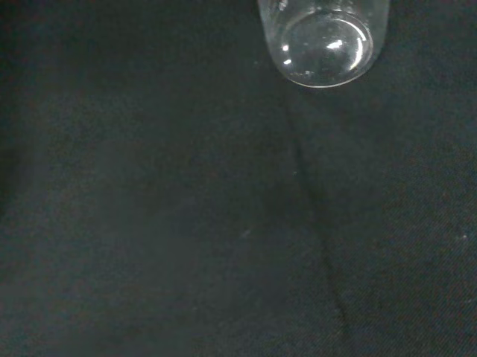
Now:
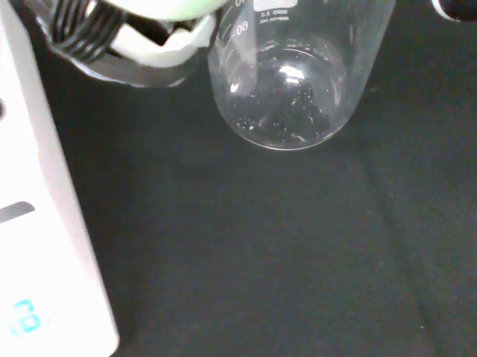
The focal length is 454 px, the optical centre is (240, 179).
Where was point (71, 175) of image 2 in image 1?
out of view
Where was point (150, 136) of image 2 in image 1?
[35, 16]
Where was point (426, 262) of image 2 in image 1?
[311, 104]
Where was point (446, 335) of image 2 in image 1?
[322, 176]
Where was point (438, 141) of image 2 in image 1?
out of view
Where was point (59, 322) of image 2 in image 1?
out of view
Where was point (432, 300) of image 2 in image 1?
[312, 142]
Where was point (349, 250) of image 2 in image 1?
[229, 103]
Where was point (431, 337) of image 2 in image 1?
[306, 179]
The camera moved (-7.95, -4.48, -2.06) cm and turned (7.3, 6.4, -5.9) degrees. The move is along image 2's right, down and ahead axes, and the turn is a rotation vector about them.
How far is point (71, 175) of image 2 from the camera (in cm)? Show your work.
Same point in image 1: out of view, so can't triangulate
Depth by eye ≈ 25.7 cm
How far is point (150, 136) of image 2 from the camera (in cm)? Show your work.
Same point in image 1: (35, 16)
Lens distortion: small
Corrected for the turn = (35, 16) rotated by (-7.3, -6.4, 5.9) degrees = (-4, 49)
Shift in x = -4 − 150 = -154 px
Pixels from centre = -4 − 240 = -244 px
Depth = (focal length × move right − pixels from centre × move ahead) / shift = (454 × (-7.95) − (-244) × (-2.06)) / (-154) = (-3609.3 − 502.64) / (-154) = -4111.94 / (-154) = 26.7 cm
